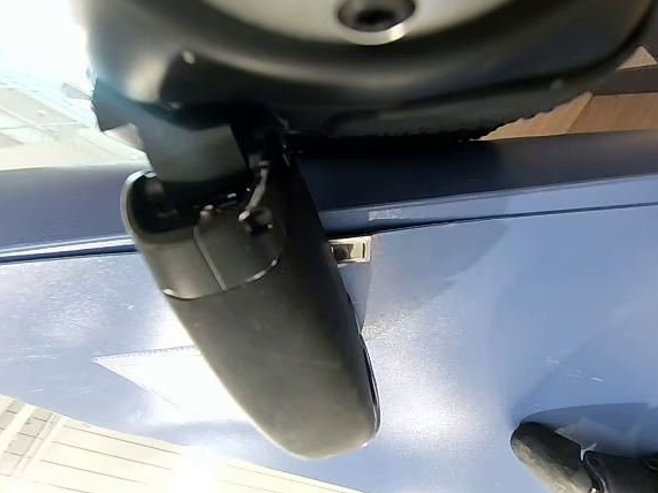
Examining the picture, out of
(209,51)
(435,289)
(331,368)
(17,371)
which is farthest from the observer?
(17,371)

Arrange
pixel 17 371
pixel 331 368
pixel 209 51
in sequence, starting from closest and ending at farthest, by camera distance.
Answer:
pixel 209 51 < pixel 331 368 < pixel 17 371

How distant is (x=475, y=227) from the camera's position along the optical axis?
3.43 inches

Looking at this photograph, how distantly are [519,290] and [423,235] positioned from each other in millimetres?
37

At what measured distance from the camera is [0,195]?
11.0cm

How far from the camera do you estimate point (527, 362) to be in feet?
0.414

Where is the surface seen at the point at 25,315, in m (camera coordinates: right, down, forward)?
(-0.099, 0.023, 0.116)

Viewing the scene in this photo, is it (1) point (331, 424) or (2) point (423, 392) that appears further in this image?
(2) point (423, 392)

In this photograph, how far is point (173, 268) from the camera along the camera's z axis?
61mm

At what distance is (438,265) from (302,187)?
1.88 inches

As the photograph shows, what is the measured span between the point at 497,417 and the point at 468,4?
16.6cm

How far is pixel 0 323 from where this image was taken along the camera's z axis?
120mm

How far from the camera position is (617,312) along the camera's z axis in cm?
10.7

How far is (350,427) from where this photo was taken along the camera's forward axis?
0.086 metres

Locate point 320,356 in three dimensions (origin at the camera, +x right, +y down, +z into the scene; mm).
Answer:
(-2, 23, 72)

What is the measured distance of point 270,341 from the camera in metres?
0.068

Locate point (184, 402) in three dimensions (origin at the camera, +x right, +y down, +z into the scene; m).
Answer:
(-0.065, 0.070, 0.157)

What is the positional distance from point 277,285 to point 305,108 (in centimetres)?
3.0

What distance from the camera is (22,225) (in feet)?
0.330

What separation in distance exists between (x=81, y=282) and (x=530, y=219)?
0.126 meters

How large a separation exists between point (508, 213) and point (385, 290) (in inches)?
1.53

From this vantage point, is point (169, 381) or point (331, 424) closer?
point (331, 424)

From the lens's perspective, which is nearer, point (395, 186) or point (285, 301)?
point (285, 301)
